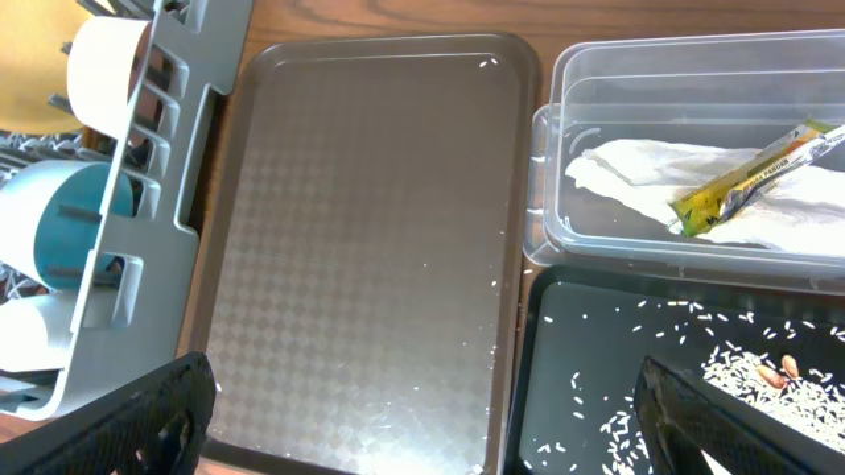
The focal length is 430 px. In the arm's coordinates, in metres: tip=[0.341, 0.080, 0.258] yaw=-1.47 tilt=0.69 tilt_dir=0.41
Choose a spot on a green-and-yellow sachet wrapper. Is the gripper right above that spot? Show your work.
Green-and-yellow sachet wrapper: at (705, 209)
Going straight down, the gripper lands at: (501, 350)
Gap right in the picture: about 0.143 m
Gap up in the picture: about 0.096 m
Picture right, in the arm's axes = (cos(yaw), sin(yaw)) = (cos(-1.47), sin(-1.47)) = (0.101, -0.995)
Picture up, in the arm's axes = (-sin(yaw), cos(yaw)) = (0.995, 0.101)
Move = gap right * picture right + gap up * picture up = 0.143 * (0.101, -0.995) + 0.096 * (0.995, 0.101) = (0.110, -0.133) m
Target = tip + move = (0.341, 0.080) + (0.110, -0.133) = (0.451, -0.053) m
Distance to move = sqrt(0.110^2 + (-0.133)^2) = 0.173 m
Lined up (within 0.02 m)? 0.173 >= 0.02, so no
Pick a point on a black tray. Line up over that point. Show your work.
Black tray: at (594, 347)
Going straight down, the gripper lands at: (501, 350)
Gap right in the picture: about 0.071 m
Gap up in the picture: about 0.003 m
Picture right, in the arm's axes = (cos(yaw), sin(yaw)) = (cos(-1.47), sin(-1.47)) = (0.101, -0.995)
Picture up, in the arm's axes = (-sin(yaw), cos(yaw)) = (0.995, 0.101)
Move = gap right * picture right + gap up * picture up = 0.071 * (0.101, -0.995) + 0.003 * (0.995, 0.101) = (0.010, -0.070) m
Target = tip + move = (0.341, 0.080) + (0.010, -0.070) = (0.351, 0.010) m
Distance to move = sqrt(0.010^2 + (-0.070)^2) = 0.071 m
Already lined up (within 0.02 m)? 0.071 >= 0.02, so no
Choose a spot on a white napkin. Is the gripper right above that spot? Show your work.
White napkin: at (641, 172)
Going straight down, the gripper lands at: (501, 350)
Gap right in the picture: about 0.110 m
Gap up in the picture: about 0.133 m
Picture right, in the arm's axes = (cos(yaw), sin(yaw)) = (cos(-1.47), sin(-1.47)) = (0.101, -0.995)
Picture up, in the arm's axes = (-sin(yaw), cos(yaw)) = (0.995, 0.101)
Move = gap right * picture right + gap up * picture up = 0.110 * (0.101, -0.995) + 0.133 * (0.995, 0.101) = (0.143, -0.096) m
Target = tip + move = (0.341, 0.080) + (0.143, -0.096) = (0.484, -0.016) m
Distance to move = sqrt(0.143^2 + (-0.096)^2) = 0.172 m
Lined up (within 0.02 m)? 0.172 >= 0.02, so no
